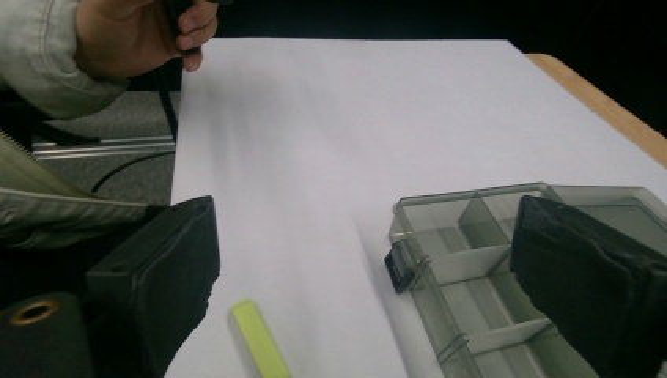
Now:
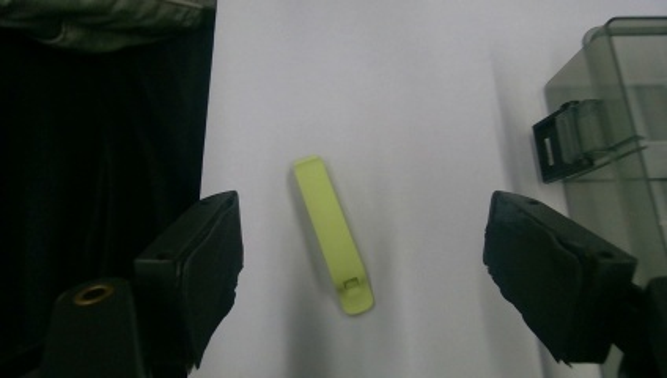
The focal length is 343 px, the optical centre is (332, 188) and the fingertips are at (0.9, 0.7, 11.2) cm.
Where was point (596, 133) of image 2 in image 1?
[409, 257]
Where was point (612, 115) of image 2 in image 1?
[413, 247]
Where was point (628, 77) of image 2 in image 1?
[414, 227]
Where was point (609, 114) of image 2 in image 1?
[411, 247]
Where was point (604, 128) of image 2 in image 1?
[412, 254]
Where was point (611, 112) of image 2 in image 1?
[412, 246]
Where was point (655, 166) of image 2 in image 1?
[438, 274]
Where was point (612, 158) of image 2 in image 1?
[421, 271]
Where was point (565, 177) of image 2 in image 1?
[406, 287]
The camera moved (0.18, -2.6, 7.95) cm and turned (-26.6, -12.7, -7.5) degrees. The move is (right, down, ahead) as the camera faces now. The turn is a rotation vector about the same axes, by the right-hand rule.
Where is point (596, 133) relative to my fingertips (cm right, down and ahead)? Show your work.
Same point in image 1: (409, 257)
Lens distortion: small
Without the rotation = (409, 257) rotated by (26.6, 12.7, 7.5) degrees = (497, 110)
Shift in x = 497 - 596 = -99 px
Pixels from centre = 497 - 332 = 165 px
Depth = (focal length * move right - pixels from centre * move ahead) / shift = (343 * 0.18 - 165 * 7.95) / (-99) = (61.74 - 1311.75) / (-99) = -1250.01 / (-99) = 12.6 cm
Right of the camera = (x - centre x) * depth / focal length = (596 - 332) * 12.6 / 343 = 9.7 cm
Down from the camera = (y - centre y) * depth / focal length = (133 - 188) * 12.6 / 343 = -2.0 cm
From the fingertips = (right, down, depth) - fingertips = (9.7, -2.0, 12.6) - (0.9, 0.7, 11.2) = (8.8, -2.7, 1.4) cm
Between the fingers? no
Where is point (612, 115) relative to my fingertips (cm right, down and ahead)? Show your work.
Same point in image 1: (413, 247)
Lens distortion: small
Without the rotation = (413, 247) rotated by (26.6, 12.7, 7.5) degrees = (505, 99)
Shift in x = 505 - 612 = -107 px
Pixels from centre = 505 - 332 = 173 px
Depth = (focal length * move right - pixels from centre * move ahead) / shift = (343 * 0.18 - 173 * 7.95) / (-107) = (61.74 - 1375.35) / (-107) = -1313.61 / (-107) = 12.3 cm
Right of the camera = (x - centre x) * depth / focal length = (612 - 332) * 12.3 / 343 = 10.0 cm
Down from the camera = (y - centre y) * depth / focal length = (115 - 188) * 12.3 / 343 = -2.6 cm
From the fingertips = (right, down, depth) - fingertips = (10.0, -2.6, 12.3) - (0.9, 0.7, 11.2) = (9.1, -3.3, 1.1) cm
Between the fingers? no
